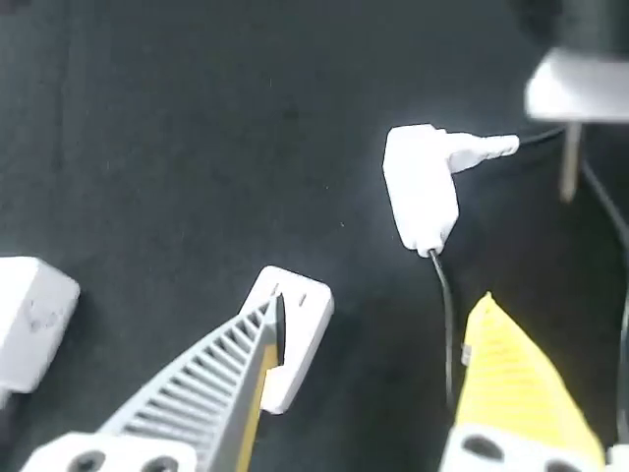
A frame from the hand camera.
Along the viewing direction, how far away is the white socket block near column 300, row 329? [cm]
16.7
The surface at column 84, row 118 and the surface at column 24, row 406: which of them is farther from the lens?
surface at column 84, row 118
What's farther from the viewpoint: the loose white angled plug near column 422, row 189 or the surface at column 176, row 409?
loose white angled plug near column 422, row 189
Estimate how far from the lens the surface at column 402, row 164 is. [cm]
19.5
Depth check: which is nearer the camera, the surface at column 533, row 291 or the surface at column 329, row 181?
surface at column 533, row 291
